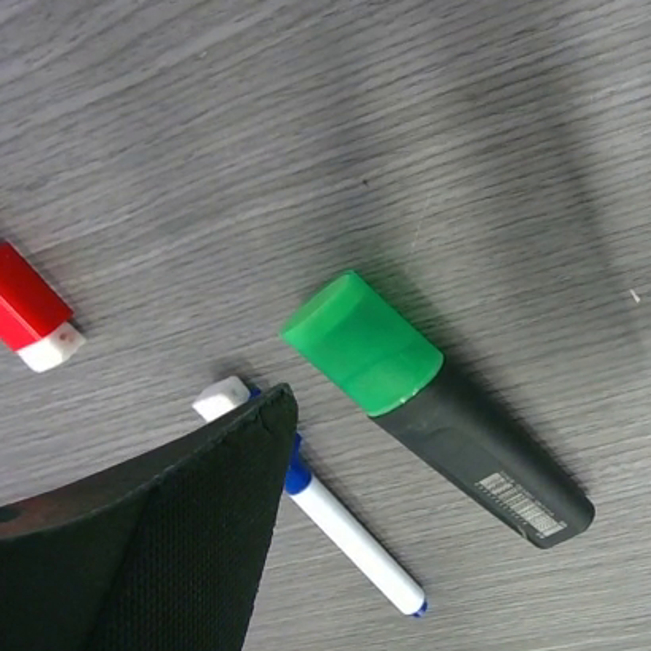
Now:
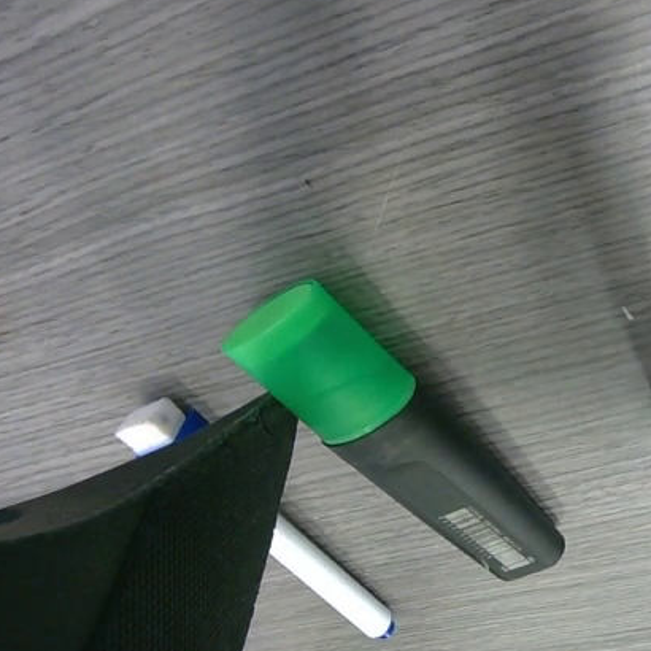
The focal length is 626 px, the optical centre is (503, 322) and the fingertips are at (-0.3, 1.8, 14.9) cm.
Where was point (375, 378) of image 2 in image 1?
[406, 355]
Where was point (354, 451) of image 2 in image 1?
[393, 421]
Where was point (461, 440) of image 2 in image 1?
[490, 413]
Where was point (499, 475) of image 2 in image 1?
[529, 447]
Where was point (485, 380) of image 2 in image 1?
[513, 358]
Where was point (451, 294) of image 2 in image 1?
[483, 279]
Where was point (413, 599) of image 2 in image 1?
[444, 579]
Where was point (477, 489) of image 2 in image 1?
[507, 457]
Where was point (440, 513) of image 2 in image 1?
[474, 480]
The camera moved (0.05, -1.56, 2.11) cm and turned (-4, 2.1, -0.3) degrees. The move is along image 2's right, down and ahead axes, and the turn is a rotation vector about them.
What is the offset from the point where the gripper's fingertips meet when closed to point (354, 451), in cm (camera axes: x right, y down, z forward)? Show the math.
Same point in image 1: (393, 421)
Lens distortion: small
Corrected for the turn = (393, 421) rotated by (4, -2.1, 0.3) degrees = (370, 377)
Parallax in y = 377 − 451 = -74 px
Pixels from centre = 377 − 322 = 55 px
Depth = (focal length × move down − pixels from centre × move ahead) / parallax = (626 × (-1.56) − 55 × 2.11) / (-74) = (-976.56 − 116.05) / (-74) = -1092.61 / (-74) = 14.8 cm
Right of the camera = (x − centre x) × depth / focal length = (354 − 503) × 14.8 / 626 = -3.5 cm
Down from the camera = (y − centre y) × depth / focal length = (451 − 322) × 14.8 / 626 = 3.0 cm
Offset = (right, down, depth) − fingertips = (-3.5, 3.0, 14.8) − (-0.3, 1.8, 14.9) = (-3.2, 1.2, -0.1) cm
Between the fingers? maybe
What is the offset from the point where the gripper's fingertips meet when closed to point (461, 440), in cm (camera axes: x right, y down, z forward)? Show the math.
Same point in image 1: (490, 413)
Lens distortion: small
Corrected for the turn = (490, 413) rotated by (4, -2.1, 0.3) degrees = (467, 369)
Parallax in y = 369 − 440 = -71 px
Pixels from centre = 369 − 322 = 47 px
Depth = (focal length × move down − pixels from centre × move ahead) / parallax = (626 × (-1.56) − 47 × 2.11) / (-71) = (-976.56 − 99.17) / (-71) = -1075.73 / (-71) = 15.2 cm
Right of the camera = (x − centre x) × depth / focal length = (461 − 503) × 15.2 / 626 = -1.0 cm
Down from the camera = (y − centre y) × depth / focal length = (440 − 322) × 15.2 / 626 = 2.9 cm
Offset = (right, down, depth) − fingertips = (-1.0, 2.9, 15.2) − (-0.3, 1.8, 14.9) = (-0.7, 1.1, 0.3) cm
Between the fingers? yes
